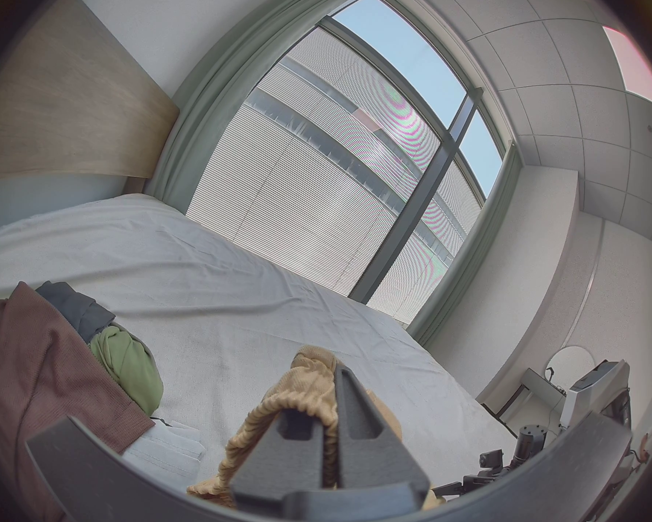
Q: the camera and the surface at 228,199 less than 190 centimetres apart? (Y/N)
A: Y.
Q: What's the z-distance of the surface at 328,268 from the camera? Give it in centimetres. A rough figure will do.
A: Around 141 centimetres.
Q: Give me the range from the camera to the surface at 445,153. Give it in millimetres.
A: Around 1353 millimetres.
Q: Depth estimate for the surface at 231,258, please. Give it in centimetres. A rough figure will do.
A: Around 75 centimetres.
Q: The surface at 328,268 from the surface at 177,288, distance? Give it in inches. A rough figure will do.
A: Around 43 inches.
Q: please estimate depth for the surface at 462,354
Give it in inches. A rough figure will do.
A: Around 58 inches.
